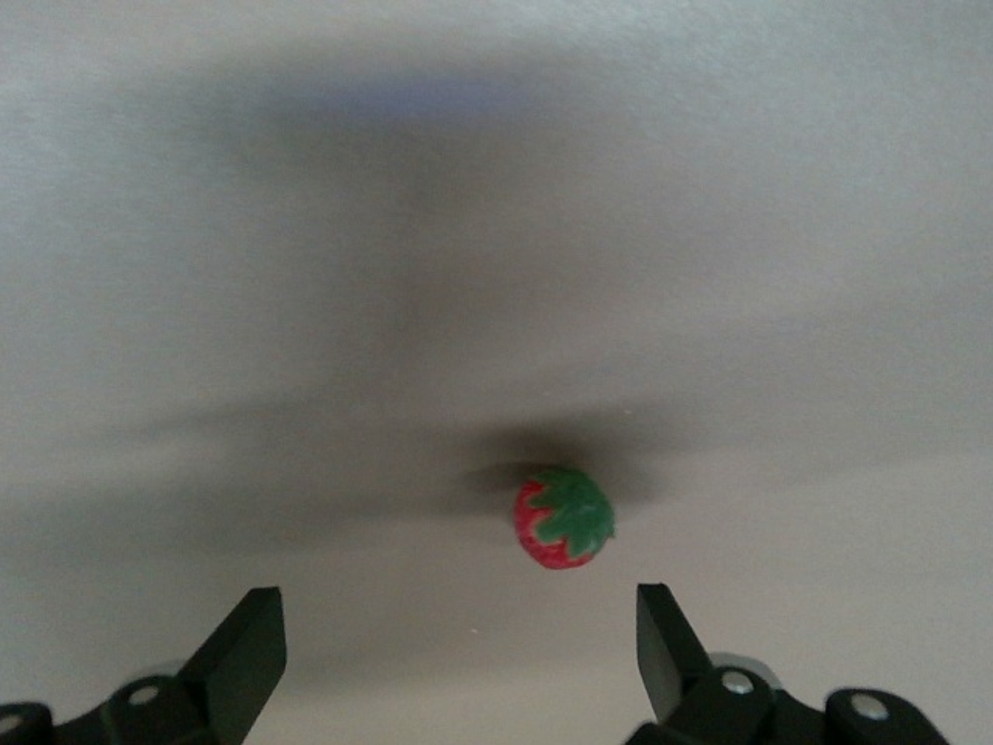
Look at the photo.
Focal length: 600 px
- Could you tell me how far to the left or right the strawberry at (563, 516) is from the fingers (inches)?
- Right: 1.2 inches
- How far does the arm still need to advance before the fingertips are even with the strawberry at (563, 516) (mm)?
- 24 millimetres
